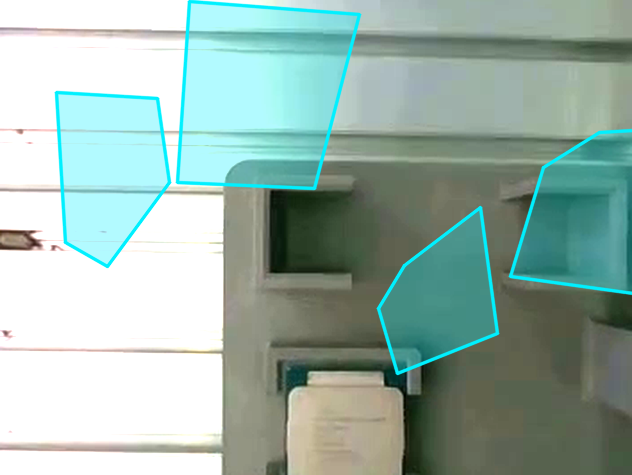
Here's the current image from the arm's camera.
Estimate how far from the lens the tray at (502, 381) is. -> 0.28 meters
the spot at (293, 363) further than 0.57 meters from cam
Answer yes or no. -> no
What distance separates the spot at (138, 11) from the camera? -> 0.28 meters
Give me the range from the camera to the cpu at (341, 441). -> 0.26 meters
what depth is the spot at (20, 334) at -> 0.28 meters
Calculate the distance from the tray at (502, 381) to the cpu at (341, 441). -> 0.07 meters
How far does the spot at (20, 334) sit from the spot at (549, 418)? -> 0.21 meters
